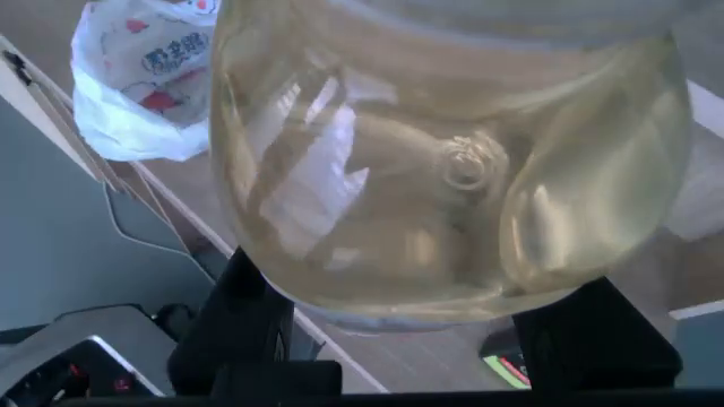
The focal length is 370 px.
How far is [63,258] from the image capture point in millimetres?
1089

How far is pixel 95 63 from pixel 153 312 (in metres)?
0.81

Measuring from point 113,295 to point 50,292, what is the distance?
17.1 centimetres

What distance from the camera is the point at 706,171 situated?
45.4cm

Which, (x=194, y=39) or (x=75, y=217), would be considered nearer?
(x=194, y=39)

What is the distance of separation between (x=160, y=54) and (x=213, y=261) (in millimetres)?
733

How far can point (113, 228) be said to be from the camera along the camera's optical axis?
1.16 m

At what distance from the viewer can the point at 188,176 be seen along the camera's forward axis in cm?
49.8

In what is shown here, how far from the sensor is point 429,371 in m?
0.43

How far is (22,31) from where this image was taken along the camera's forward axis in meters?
0.58

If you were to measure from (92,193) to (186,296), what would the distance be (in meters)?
0.50

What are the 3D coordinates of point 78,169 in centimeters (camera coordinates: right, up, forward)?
(-96.1, 11.4, 124.6)

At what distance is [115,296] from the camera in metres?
1.05

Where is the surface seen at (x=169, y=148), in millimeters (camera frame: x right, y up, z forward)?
(-238, 67, 457)

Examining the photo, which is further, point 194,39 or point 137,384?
point 137,384

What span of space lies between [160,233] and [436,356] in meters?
1.04

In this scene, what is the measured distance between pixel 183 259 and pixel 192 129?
0.81 m

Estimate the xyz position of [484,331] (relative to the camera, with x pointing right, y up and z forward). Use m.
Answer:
(0.155, -0.162, 0.461)

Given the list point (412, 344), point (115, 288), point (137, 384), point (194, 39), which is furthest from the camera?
point (115, 288)

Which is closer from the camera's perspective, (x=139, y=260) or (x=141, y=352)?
(x=141, y=352)

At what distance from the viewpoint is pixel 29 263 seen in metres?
1.07

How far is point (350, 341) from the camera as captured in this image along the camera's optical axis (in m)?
0.43

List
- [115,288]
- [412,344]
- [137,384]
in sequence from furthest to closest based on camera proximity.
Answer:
[115,288], [137,384], [412,344]
